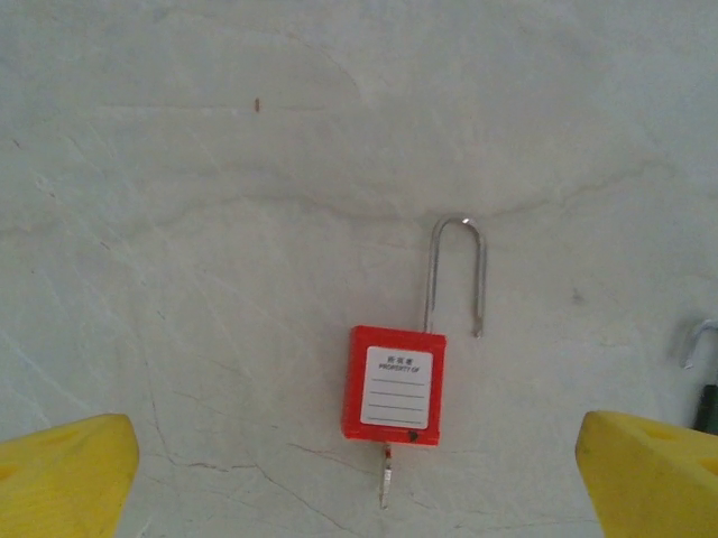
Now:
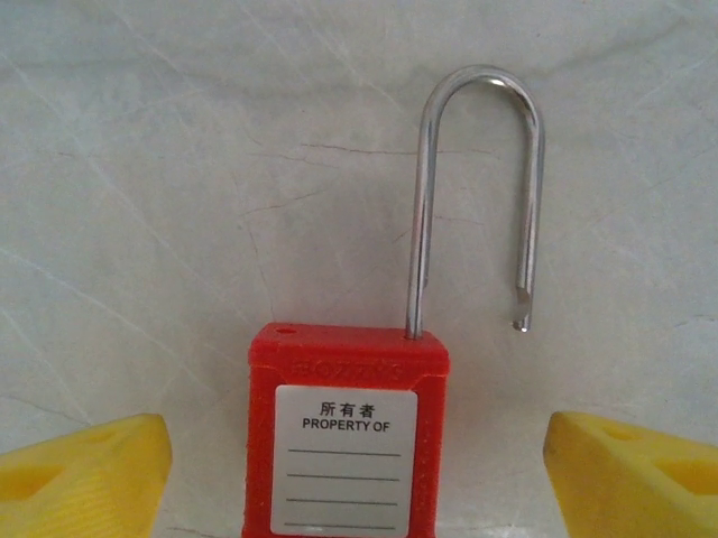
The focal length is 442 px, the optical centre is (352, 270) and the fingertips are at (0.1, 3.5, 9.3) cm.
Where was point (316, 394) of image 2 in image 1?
[386, 351]
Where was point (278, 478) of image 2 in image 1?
[366, 393]
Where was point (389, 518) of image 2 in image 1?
[418, 417]
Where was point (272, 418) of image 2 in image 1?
[364, 363]
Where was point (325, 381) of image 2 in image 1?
[390, 346]
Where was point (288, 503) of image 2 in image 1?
[370, 407]
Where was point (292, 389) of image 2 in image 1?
[374, 349]
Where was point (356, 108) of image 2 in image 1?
[400, 227]
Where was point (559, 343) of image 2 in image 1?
[497, 346]
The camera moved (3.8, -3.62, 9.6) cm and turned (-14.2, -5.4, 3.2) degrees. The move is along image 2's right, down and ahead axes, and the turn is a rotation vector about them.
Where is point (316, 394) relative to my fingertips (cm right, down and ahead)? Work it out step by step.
In image 1: (386, 351)
Lens distortion: small
With the camera's turn undone = (386, 351) rotated by (14.2, 5.4, -3.2) degrees = (429, 238)
Shift in y = 238 − 394 = -156 px
Pixels from centre = 238 − 270 = -32 px
Depth = (focal length × move down − pixels from centre × move ahead) ÷ shift = (442 × (-3.62) − (-32) × 9.6) ÷ (-156) = (-1600.04 − (-307.2)) ÷ (-156) = -1292.84 ÷ (-156) = 8.3 cm
Right of the camera = (x − centre x) × depth ÷ focal length = (316 − 352) × 8.3 ÷ 442 = -0.7 cm
Down from the camera = (y − centre y) × depth ÷ focal length = (394 − 270) × 8.3 ÷ 442 = 2.3 cm
Offset = (right, down, depth) − fingertips = (-0.7, 2.3, 8.3) − (0.1, 3.5, 9.3) = (-0.8, -1.2, -1.0) cm
Between the fingers? maybe
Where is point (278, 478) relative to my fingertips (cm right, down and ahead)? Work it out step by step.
In image 1: (366, 393)
Lens distortion: small
With the camera's turn undone = (366, 393) rotated by (14.2, 5.4, -3.2) degrees = (411, 279)
Shift in y = 279 − 478 = -199 px
Pixels from centre = 279 − 270 = 9 px
Depth = (focal length × move down − pixels from centre × move ahead) ÷ shift = (442 × (-3.62) − 9 × 9.6) ÷ (-199) = (-1600.04 − 86.4) ÷ (-199) = -1686.44 ÷ (-199) = 8.5 cm
Right of the camera = (x − centre x) × depth ÷ focal length = (278 − 352) × 8.5 ÷ 442 = -1.4 cm
Down from the camera = (y − centre y) × depth ÷ focal length = (478 − 270) × 8.5 ÷ 442 = 4.0 cm
Offset = (right, down, depth) − fingertips = (-1.4, 4.0, 8.5) − (0.1, 3.5, 9.3) = (-1.5, 0.5, -0.8) cm
Between the fingers? yes
